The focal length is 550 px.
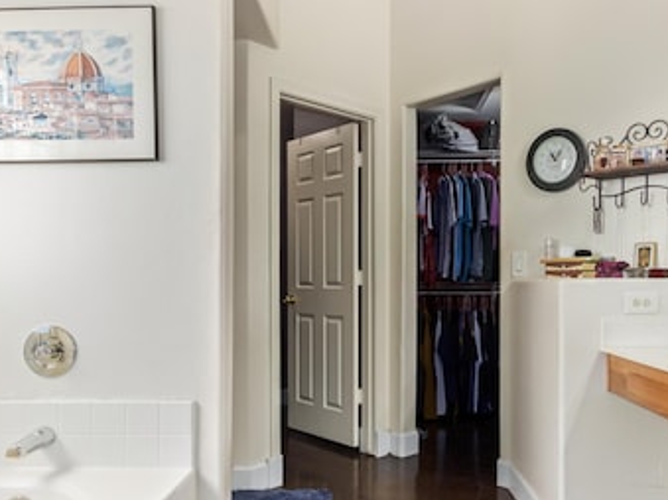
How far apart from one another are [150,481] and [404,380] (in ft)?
6.17

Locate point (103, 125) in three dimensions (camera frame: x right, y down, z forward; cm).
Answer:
(-74, -39, 185)

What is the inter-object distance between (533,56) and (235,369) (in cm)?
217

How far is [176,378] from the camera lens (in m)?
1.78

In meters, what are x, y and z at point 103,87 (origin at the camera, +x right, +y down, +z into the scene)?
(-0.74, -0.51, 1.85)

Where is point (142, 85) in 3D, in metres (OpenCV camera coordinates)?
(-0.61, -0.52, 1.85)

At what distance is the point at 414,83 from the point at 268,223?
1207 mm

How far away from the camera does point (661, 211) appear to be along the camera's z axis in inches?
89.7

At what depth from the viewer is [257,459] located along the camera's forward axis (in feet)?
9.16

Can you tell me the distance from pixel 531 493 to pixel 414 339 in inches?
45.3

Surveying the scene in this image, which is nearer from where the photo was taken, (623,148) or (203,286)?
(203,286)

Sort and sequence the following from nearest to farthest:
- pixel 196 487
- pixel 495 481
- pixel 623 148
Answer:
1. pixel 196 487
2. pixel 623 148
3. pixel 495 481

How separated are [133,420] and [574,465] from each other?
5.21ft

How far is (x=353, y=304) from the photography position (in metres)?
3.31

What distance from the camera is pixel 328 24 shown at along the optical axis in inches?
127

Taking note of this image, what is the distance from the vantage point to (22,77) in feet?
6.13

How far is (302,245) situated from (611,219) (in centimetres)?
202

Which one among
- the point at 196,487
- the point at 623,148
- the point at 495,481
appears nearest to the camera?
the point at 196,487

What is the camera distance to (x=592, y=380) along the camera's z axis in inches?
77.2

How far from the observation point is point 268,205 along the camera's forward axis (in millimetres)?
2963

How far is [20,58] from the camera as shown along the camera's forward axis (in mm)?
1873

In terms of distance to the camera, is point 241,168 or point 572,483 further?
point 241,168

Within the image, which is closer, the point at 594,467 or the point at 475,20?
the point at 594,467
